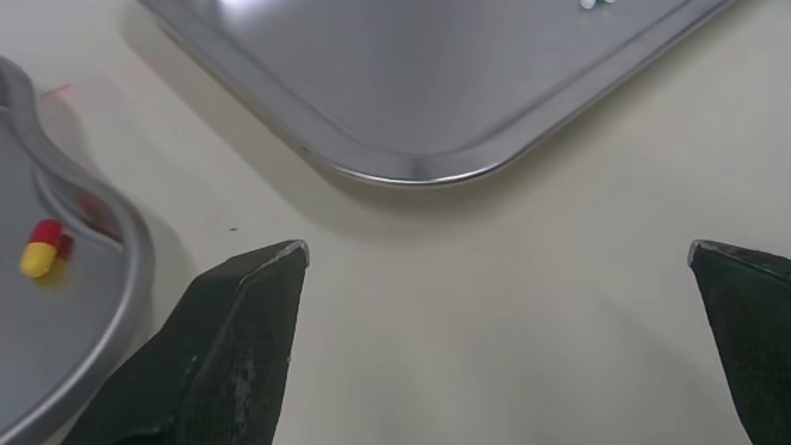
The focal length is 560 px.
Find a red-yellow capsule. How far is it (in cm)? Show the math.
Location: (42, 248)
Opposite edges: (29, 277), (54, 221)
Apparent span = √((54 − 29)² + (277 − 221)²) = 61 px
True span ≈ 1.8 cm
Distance = focal length × true span ÷ apparent span = 560 × 1.8 ÷ 61 = 16.5 cm
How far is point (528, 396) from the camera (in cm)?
15.0
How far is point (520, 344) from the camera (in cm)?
15.9
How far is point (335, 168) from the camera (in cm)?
16.3
